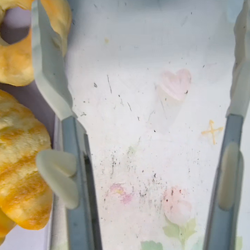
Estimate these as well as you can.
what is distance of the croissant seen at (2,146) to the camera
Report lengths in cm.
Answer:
Roughly 20.0 centimeters from the viewpoint.
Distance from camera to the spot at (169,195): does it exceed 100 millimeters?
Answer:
Yep
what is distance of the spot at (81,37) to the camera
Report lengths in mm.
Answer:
Roughly 262 millimeters.
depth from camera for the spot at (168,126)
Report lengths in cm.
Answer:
Roughly 26.3 centimeters.
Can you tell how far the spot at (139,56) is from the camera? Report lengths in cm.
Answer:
Its depth is about 26.3 centimeters.
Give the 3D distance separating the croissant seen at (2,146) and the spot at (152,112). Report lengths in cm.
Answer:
~14.9 centimeters
